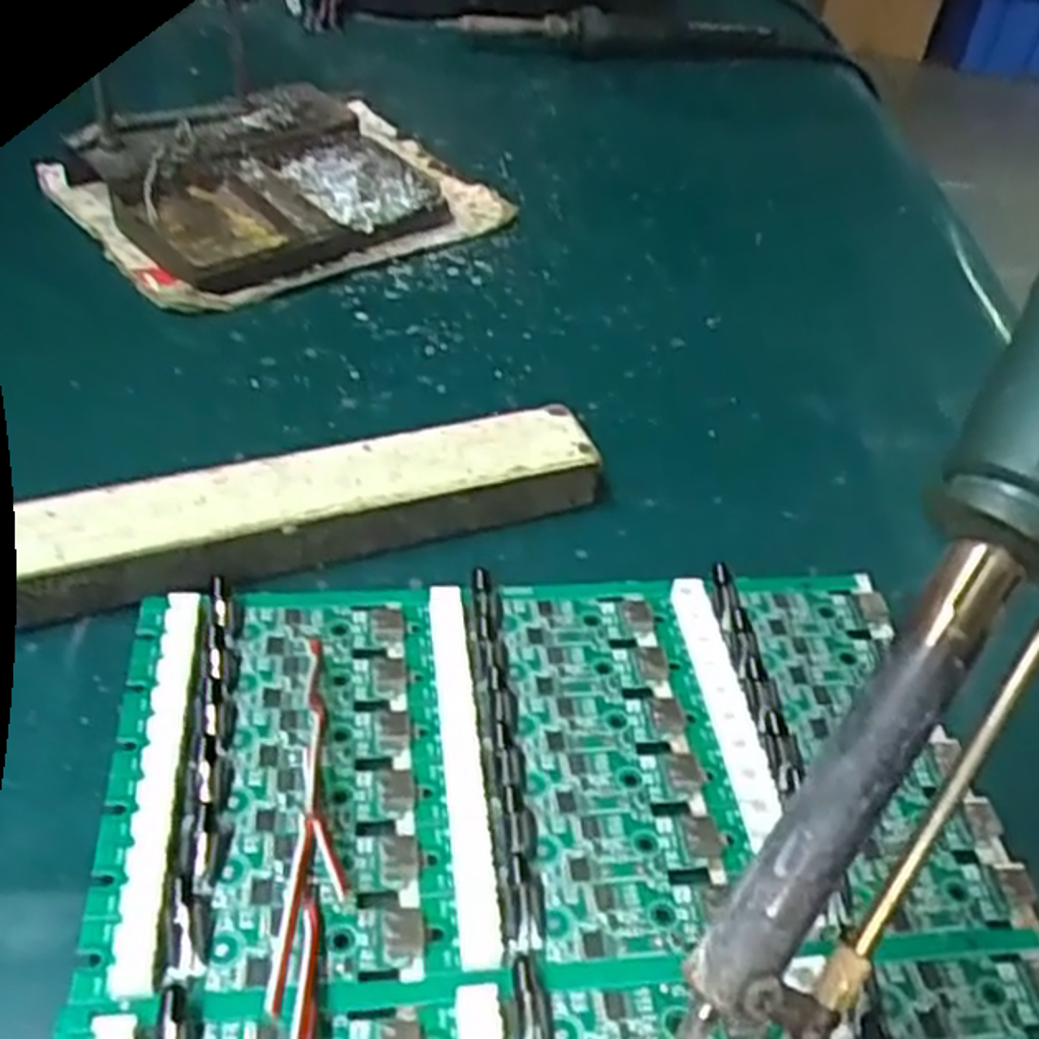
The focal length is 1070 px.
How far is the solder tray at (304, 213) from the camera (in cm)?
41.9
